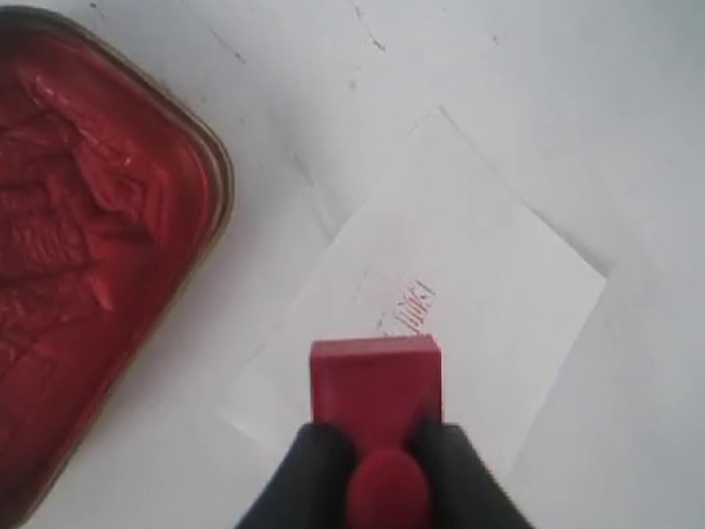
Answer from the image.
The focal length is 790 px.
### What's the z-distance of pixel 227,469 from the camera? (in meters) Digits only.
0.233

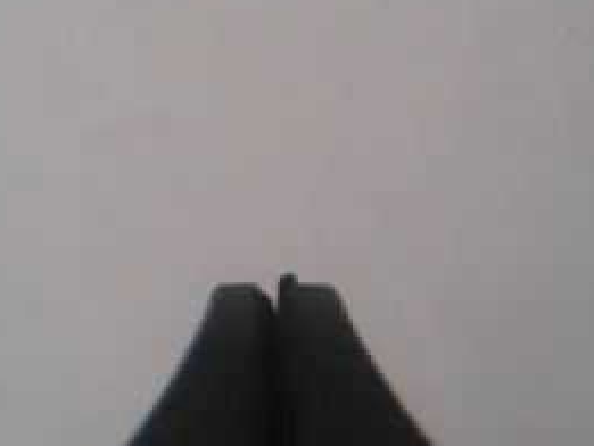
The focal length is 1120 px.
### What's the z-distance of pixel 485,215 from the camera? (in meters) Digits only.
0.251

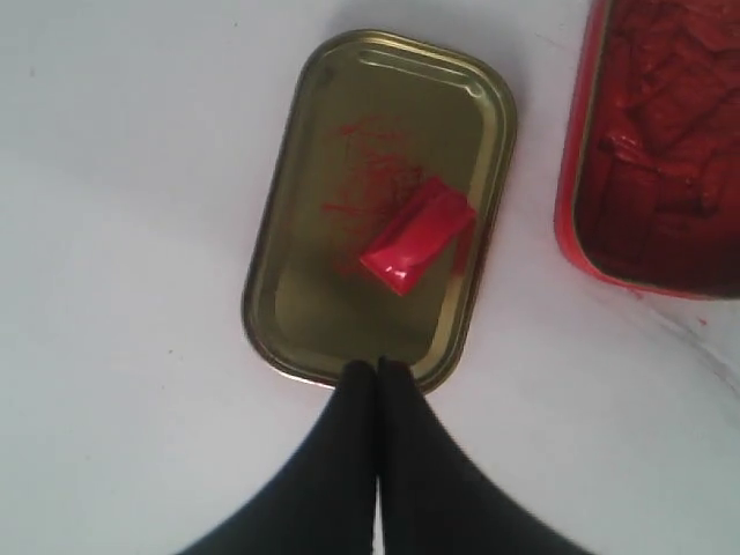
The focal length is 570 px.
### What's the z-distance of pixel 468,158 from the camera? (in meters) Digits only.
0.227

